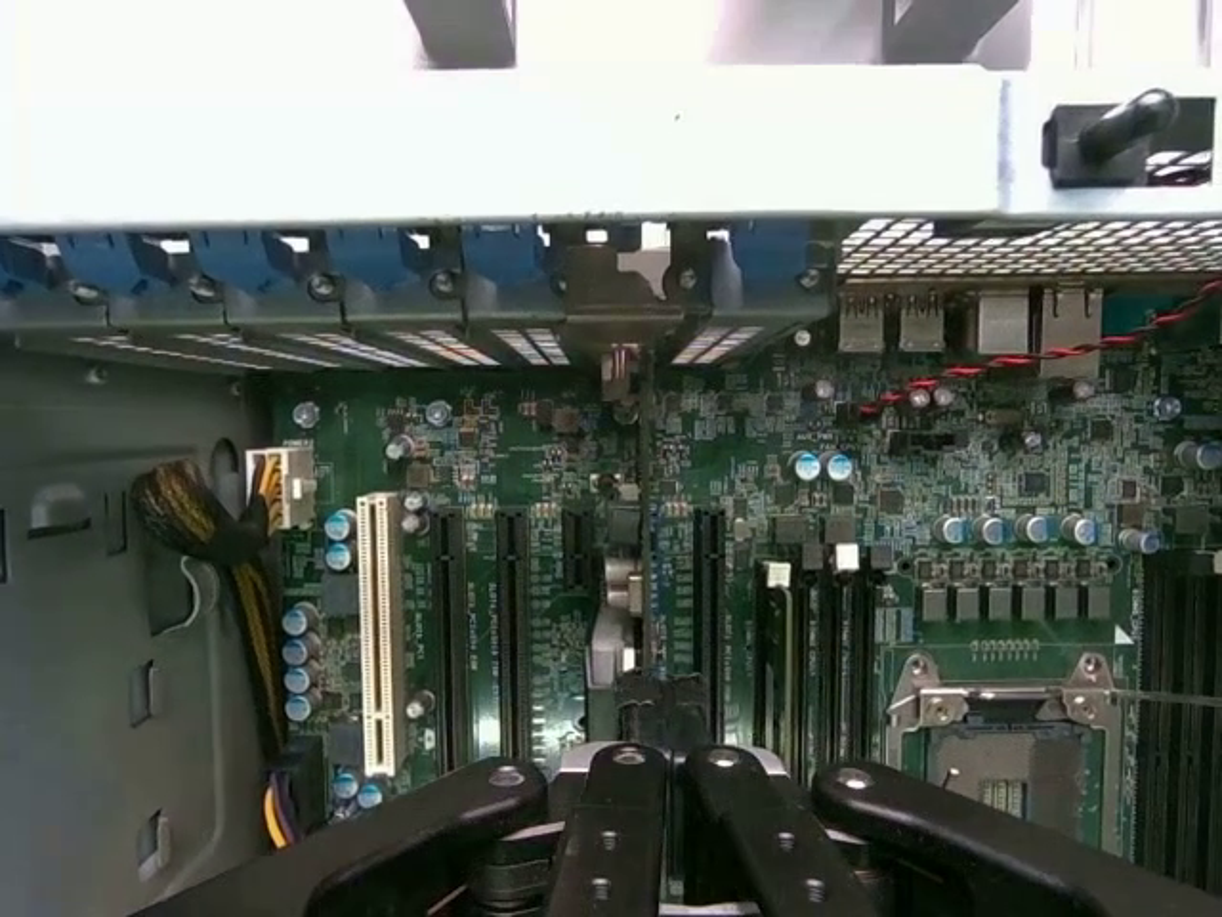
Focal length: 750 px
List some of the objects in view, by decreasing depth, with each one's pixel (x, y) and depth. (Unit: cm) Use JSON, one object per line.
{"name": "black expansion slot", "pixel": [1179, 797], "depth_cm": 23.9}
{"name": "black memory slot", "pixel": [858, 654], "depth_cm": 23.5}
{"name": "silver capacitor", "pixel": [1131, 539], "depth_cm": 23.3}
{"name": "silver capacitor", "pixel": [1190, 455], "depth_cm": 23.1}
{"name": "green motherboard", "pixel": [930, 589], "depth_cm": 23.0}
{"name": "black memory slot", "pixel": [447, 528], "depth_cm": 23.0}
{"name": "black memory slot", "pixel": [512, 526], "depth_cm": 23.0}
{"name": "silver capacitor", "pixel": [1077, 530], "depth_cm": 22.8}
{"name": "silver capacitor", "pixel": [988, 530], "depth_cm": 22.8}
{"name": "silver capacitor", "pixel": [1030, 528], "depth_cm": 22.8}
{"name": "silver capacitor", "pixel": [949, 530], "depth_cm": 22.7}
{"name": "black memory slot", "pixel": [709, 526], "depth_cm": 22.7}
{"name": "black memory slot", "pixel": [577, 526], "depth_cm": 22.6}
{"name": "white PCI slot", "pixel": [379, 514], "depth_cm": 22.2}
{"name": "blue plastic clip", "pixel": [770, 255], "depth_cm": 11.6}
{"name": "blue plastic clip", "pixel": [380, 258], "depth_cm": 11.5}
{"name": "blue plastic clip", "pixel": [111, 262], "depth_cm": 11.5}
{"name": "blue plastic clip", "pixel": [252, 262], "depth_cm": 11.4}
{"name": "blue plastic clip", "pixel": [512, 255], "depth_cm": 11.4}

